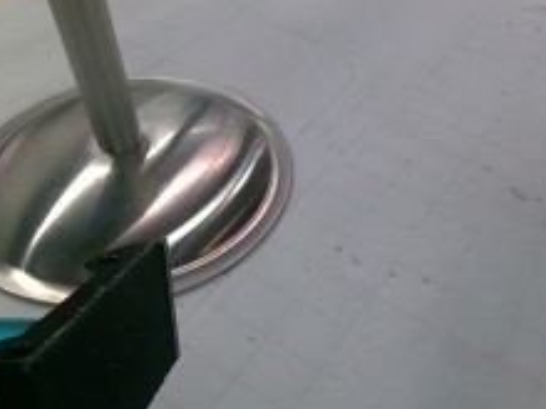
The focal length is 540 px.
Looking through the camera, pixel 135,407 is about 0.087 m away.
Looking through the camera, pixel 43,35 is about 0.346 m away.
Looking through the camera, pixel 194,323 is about 0.207 m away.
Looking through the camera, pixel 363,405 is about 0.182 m away.
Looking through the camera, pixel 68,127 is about 0.276 m away.
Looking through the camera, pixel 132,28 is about 0.351 m away.
